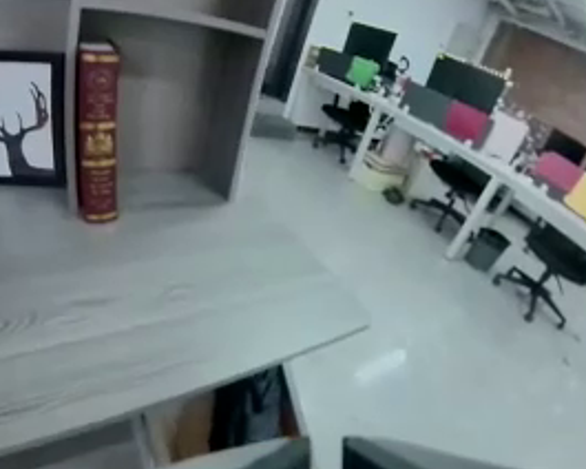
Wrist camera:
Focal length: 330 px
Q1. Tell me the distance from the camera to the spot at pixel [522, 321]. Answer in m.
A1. approx. 2.05 m

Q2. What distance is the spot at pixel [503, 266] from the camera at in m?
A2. approx. 2.74 m

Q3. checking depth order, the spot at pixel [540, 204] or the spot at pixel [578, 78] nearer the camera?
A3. the spot at pixel [540, 204]

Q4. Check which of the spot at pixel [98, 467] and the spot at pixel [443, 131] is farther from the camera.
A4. the spot at pixel [443, 131]

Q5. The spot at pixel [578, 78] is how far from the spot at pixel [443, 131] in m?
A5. approx. 3.51 m

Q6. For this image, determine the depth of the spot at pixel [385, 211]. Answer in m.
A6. approx. 2.86 m

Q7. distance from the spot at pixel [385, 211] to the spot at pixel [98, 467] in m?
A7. approx. 2.73 m

